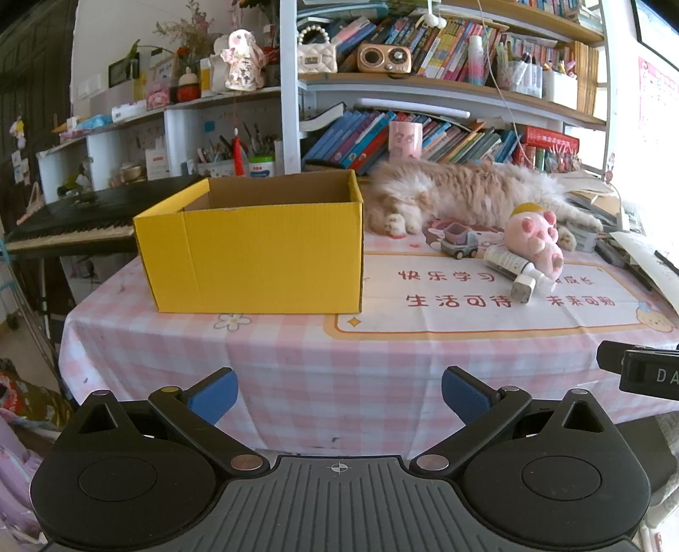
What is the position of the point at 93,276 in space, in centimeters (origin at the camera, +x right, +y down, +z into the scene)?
(-105.8, -6.7, 104.5)

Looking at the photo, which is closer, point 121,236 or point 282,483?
point 282,483

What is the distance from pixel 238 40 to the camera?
22.41 inches

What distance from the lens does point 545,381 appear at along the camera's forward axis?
28.2cm

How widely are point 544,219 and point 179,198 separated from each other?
497 millimetres

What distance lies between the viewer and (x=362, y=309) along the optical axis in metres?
0.338

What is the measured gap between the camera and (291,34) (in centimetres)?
58.2

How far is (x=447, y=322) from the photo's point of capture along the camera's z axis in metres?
0.317

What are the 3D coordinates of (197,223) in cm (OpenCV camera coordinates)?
(-13.6, -6.5, 27.3)

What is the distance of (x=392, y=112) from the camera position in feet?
2.463

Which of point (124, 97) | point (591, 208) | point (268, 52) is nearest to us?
point (591, 208)

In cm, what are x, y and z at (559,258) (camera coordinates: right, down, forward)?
(30.1, -4.7, 36.4)

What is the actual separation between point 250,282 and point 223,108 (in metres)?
0.960

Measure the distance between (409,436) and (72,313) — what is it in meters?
0.470

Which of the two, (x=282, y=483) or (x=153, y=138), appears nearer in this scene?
(x=282, y=483)

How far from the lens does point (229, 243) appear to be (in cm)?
28.4

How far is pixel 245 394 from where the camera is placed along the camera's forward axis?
1.062ft

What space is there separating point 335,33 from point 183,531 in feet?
3.014

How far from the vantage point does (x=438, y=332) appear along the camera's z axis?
11.89 inches

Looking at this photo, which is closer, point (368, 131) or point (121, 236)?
point (121, 236)

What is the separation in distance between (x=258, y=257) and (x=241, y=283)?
0.035 meters

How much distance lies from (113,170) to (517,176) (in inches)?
53.80

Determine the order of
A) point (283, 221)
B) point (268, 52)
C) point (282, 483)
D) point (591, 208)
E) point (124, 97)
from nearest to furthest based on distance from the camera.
1. point (282, 483)
2. point (283, 221)
3. point (591, 208)
4. point (268, 52)
5. point (124, 97)
